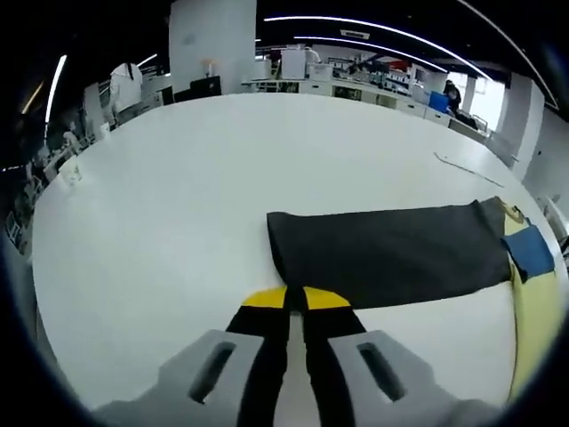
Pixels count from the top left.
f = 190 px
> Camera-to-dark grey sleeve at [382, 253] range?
That's 5.8 inches.
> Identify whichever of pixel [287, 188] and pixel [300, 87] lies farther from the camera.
The more distant is pixel [300, 87].
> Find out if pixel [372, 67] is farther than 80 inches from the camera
Yep.
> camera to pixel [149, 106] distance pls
Roughly 124.8 inches.
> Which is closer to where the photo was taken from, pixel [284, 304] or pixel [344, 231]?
Should be pixel [284, 304].
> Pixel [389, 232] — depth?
Its depth is about 6.5 inches.
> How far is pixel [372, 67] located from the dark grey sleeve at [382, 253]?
That's roughly 253.3 inches.
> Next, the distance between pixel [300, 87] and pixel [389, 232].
My estimate is 86.2 inches.
